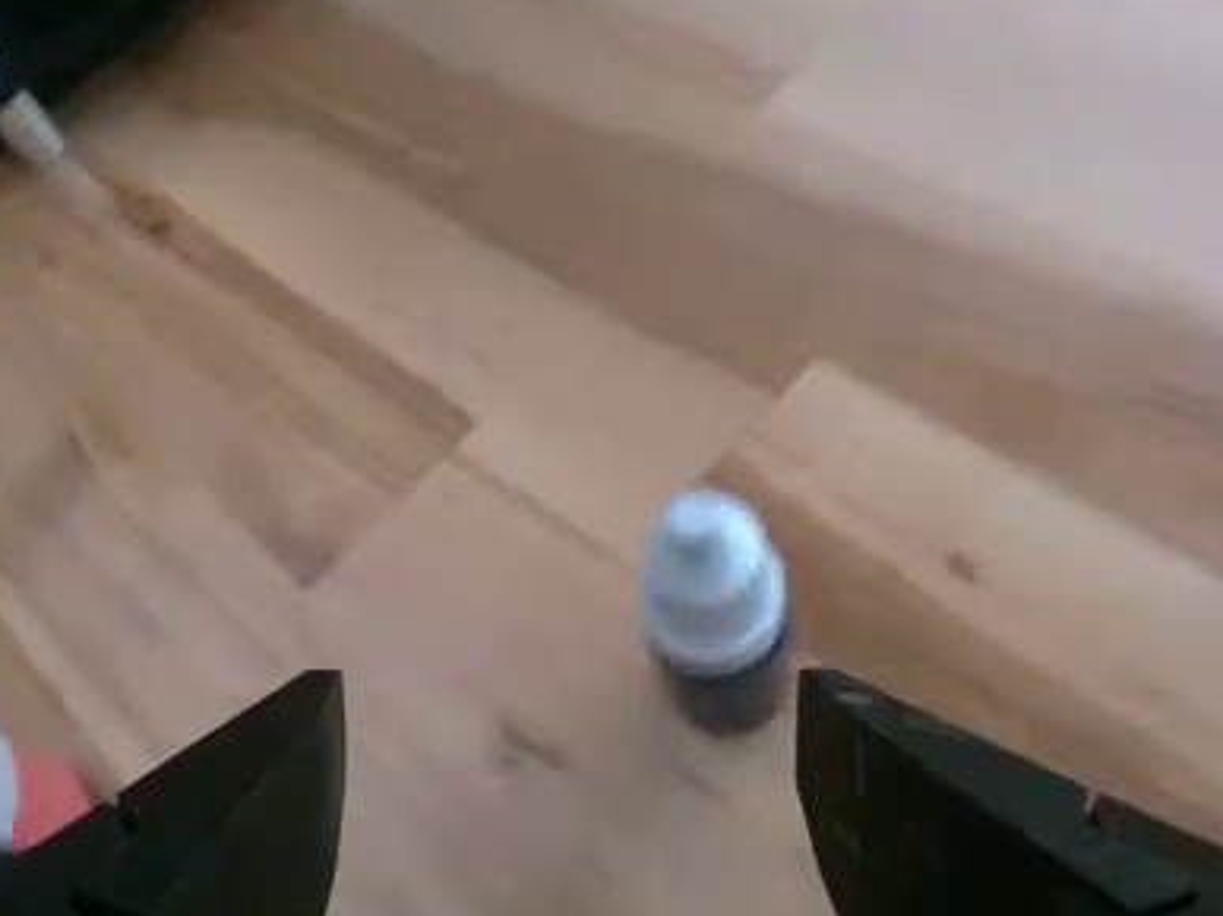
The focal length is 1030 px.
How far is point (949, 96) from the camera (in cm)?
19.5
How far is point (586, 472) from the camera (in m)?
0.17
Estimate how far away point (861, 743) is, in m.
0.09
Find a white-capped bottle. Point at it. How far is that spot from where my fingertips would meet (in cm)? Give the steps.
Where the fingertips would meet: at (583, 705), depth ~ 10.9 cm
White-capped bottle: at (715, 614), depth ~ 11.6 cm
Forward = object depth - fingertip depth = 11.6 - 10.9 = 0.7 cm
Right of the fingertips ~ 1.6 cm
Down from the fingertips ~ -0.9 cm
Straight-line distance = sqrt(forward**2 + right**2 + down**2) = sqrt(0.7**2 + 1.6**2 + (-0.9)**2) = 2.0 cm
